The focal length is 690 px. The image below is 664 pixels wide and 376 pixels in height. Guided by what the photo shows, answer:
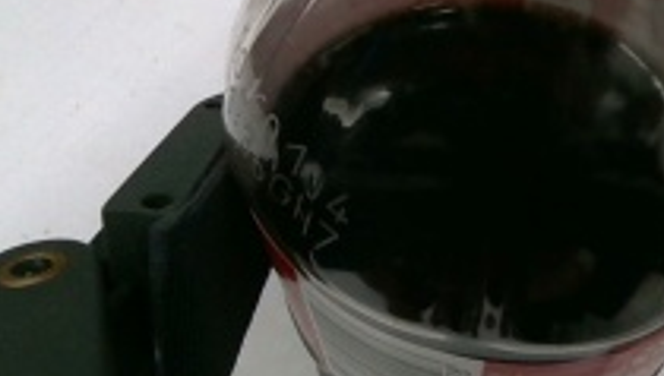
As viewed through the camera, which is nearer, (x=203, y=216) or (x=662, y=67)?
(x=662, y=67)

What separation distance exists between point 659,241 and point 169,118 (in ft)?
0.647

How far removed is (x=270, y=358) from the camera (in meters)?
0.198

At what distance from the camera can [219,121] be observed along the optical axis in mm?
100

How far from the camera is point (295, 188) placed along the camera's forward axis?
77 millimetres

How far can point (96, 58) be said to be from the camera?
0.849 feet

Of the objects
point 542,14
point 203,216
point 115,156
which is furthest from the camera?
point 115,156

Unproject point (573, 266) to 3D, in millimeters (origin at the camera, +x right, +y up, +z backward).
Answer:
(25, -8, -69)

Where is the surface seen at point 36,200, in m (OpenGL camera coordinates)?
(-0.091, -0.003, -0.231)

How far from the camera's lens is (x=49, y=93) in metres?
0.253

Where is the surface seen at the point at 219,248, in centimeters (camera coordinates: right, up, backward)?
(-1.3, -0.7, -8.9)

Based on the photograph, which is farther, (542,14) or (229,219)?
(229,219)

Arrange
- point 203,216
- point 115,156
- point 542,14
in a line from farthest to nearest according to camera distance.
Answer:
point 115,156, point 203,216, point 542,14

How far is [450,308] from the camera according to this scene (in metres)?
0.072

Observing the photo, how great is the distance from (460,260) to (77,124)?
0.661 ft

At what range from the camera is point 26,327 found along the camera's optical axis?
0.071 metres

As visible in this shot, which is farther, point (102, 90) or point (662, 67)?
point (102, 90)

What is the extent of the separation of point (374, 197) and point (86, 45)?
218mm

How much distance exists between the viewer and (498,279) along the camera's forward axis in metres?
0.070

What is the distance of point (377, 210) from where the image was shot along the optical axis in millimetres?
72

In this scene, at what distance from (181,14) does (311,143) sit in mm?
209

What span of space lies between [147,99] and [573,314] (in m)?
0.202

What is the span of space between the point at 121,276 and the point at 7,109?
192 mm
